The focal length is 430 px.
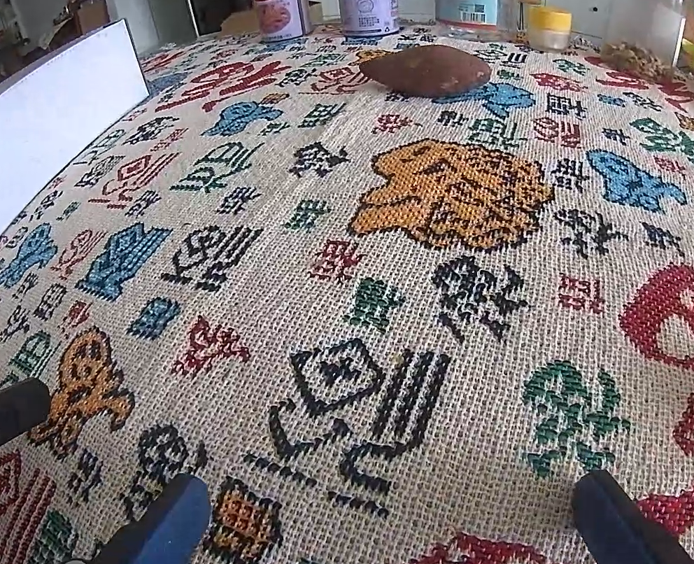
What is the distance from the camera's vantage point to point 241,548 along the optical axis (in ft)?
0.326

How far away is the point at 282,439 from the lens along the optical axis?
4.79 inches

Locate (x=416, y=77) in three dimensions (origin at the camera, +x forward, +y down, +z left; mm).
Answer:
(267, -141, -43)

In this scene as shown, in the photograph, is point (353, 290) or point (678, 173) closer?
point (353, 290)

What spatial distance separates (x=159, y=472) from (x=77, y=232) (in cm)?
18.5

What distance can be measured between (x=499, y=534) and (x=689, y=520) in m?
0.061

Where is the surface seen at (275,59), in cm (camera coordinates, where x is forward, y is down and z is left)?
(40.9, -23.7, 7.9)

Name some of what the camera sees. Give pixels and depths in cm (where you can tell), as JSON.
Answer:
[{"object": "brown sweet potato", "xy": [425, 70], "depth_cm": 26.2}, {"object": "small yellow-lidded jar", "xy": [550, 26], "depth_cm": 34.7}, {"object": "clear container", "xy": [648, 19]}]

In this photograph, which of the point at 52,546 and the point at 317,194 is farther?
the point at 317,194

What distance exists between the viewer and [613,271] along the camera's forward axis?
0.149 meters

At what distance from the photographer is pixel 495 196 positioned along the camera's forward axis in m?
0.191

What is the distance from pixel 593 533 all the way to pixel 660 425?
5.0 cm

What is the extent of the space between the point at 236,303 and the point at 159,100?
1.091 ft

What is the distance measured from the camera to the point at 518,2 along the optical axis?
1.213 feet

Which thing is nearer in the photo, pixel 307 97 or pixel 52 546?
pixel 52 546

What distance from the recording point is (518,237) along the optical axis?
169 millimetres

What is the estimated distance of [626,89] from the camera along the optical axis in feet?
0.970

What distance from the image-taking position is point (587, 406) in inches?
4.46
